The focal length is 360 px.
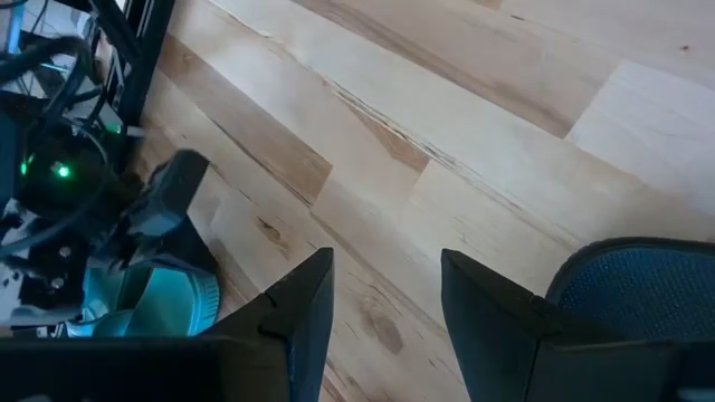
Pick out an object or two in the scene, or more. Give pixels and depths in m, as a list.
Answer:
- black slide (642,292): 0.138 m

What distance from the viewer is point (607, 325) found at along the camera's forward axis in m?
0.144

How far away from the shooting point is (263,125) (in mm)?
318

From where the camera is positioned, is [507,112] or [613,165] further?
[507,112]

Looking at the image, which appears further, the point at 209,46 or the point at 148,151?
the point at 148,151

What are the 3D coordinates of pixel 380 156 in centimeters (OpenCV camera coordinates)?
(1.4, -3.2, 24.5)

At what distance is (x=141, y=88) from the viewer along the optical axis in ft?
1.441

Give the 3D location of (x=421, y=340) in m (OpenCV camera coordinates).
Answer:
(0.038, 0.085, 0.226)

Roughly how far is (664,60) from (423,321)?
0.179 m

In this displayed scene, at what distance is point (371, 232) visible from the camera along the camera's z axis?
0.249 meters

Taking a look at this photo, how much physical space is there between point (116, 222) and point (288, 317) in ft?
0.813

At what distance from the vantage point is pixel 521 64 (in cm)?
19.4

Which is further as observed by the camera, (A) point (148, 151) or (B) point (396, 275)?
(A) point (148, 151)

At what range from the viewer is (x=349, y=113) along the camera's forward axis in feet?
0.858

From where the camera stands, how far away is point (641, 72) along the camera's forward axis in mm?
163

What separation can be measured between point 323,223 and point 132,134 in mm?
323

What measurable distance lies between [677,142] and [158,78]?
0.489 m

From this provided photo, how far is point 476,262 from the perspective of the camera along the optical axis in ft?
0.313
